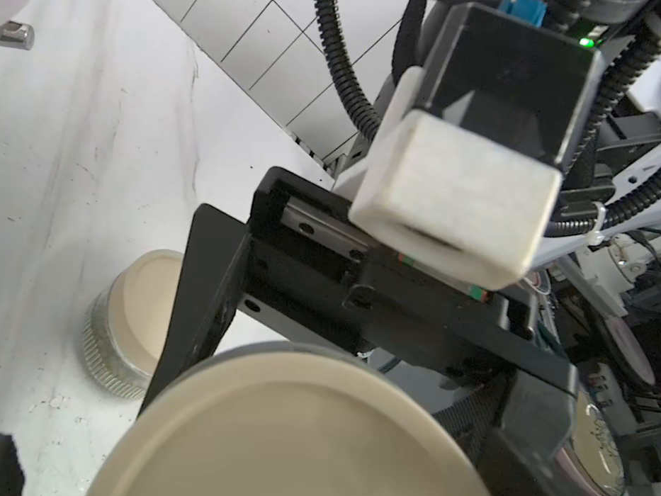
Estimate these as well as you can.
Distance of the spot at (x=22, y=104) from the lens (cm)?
Around 36.3 centimetres.
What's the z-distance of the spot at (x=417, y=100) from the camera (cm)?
Around 9.6 centimetres.
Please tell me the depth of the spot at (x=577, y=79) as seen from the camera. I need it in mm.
Around 96 millimetres.
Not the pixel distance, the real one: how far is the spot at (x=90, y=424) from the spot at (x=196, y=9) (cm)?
Around 54.9 centimetres.
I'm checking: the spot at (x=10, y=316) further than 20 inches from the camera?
Nope.
